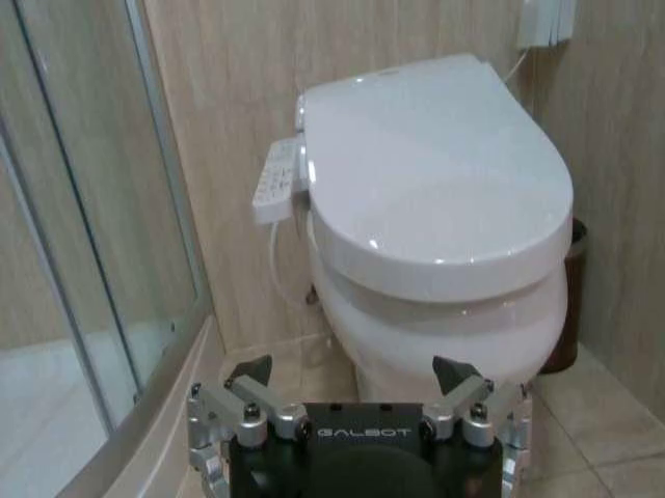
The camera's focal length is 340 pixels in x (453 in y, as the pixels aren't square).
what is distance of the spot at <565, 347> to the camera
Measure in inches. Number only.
31.4

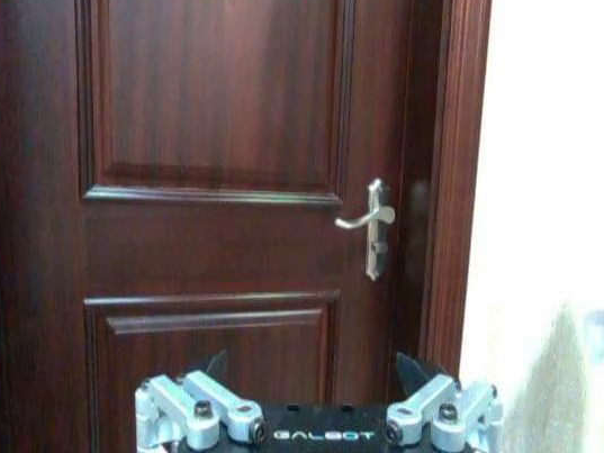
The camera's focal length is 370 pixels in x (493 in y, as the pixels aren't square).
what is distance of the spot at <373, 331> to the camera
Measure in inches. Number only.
27.8

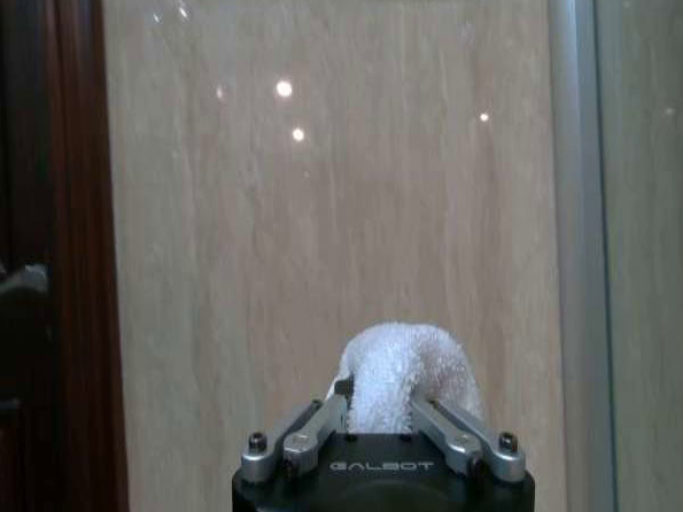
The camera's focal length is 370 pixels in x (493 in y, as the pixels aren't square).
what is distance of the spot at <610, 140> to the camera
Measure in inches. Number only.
14.4

